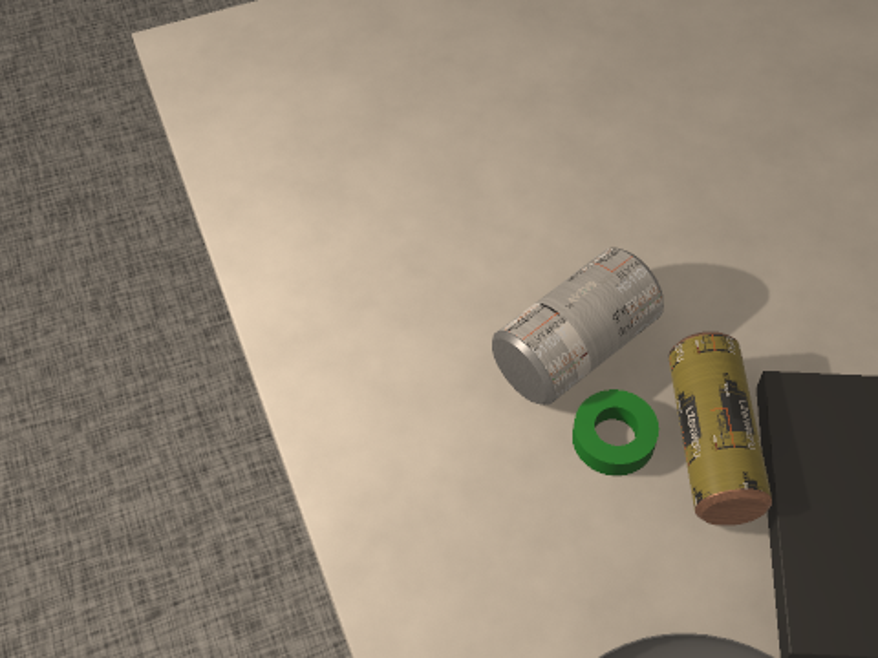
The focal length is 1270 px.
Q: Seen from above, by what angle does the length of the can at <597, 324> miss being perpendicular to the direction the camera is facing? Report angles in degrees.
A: about 41°
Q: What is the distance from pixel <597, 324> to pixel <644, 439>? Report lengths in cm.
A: about 9.0 cm
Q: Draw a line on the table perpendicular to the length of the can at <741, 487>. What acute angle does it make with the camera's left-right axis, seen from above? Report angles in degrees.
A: about 2°
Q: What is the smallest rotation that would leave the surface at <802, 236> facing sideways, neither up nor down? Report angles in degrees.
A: about 90°
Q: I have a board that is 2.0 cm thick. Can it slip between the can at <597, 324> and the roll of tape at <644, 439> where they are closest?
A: no
